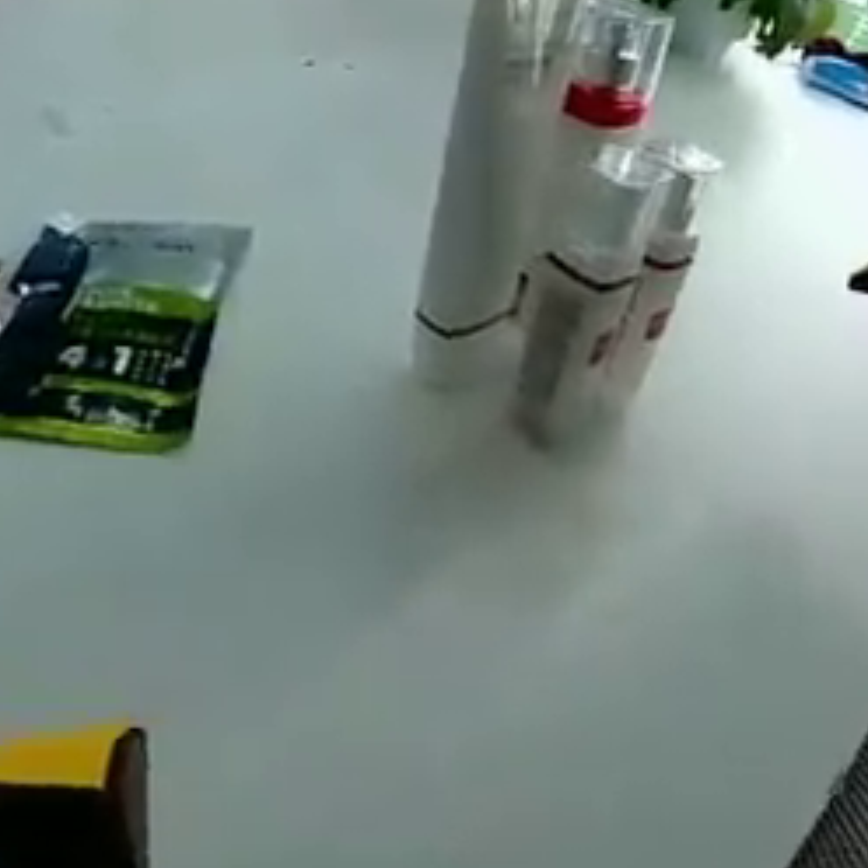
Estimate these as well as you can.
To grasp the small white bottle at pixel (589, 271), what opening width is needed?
37 millimeters

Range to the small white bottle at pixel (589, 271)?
252 millimeters

